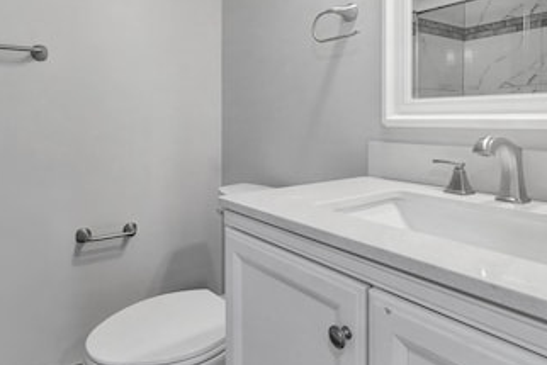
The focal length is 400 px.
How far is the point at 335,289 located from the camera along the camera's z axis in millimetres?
642

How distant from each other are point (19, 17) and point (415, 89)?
1270mm

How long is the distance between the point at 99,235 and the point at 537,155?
137cm

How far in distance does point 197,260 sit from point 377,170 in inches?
38.2

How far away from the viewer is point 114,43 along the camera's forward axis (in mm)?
1417

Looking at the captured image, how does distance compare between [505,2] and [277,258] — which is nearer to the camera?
[277,258]

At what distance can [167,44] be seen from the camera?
1.56 meters

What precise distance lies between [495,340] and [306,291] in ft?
0.93

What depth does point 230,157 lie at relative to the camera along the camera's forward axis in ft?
5.78

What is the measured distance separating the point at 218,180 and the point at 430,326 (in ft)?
4.54

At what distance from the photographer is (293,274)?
0.71 meters

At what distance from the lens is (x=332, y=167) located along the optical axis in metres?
1.33

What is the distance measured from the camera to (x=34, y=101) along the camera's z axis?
128 centimetres

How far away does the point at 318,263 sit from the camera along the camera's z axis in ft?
2.20

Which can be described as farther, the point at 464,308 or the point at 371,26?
the point at 371,26

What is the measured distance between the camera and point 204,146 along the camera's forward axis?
5.74 ft

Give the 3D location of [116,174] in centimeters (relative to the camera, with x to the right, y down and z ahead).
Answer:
(-62, -4, 150)

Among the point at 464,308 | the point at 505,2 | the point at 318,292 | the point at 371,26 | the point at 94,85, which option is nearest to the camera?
the point at 464,308

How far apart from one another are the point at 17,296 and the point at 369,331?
1.25 metres

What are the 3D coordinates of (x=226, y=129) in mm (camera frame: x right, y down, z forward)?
(-221, -248, 1757)

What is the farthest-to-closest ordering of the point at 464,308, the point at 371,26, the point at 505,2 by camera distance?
1. the point at 371,26
2. the point at 505,2
3. the point at 464,308

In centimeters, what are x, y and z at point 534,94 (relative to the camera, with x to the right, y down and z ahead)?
(55, -20, 89)
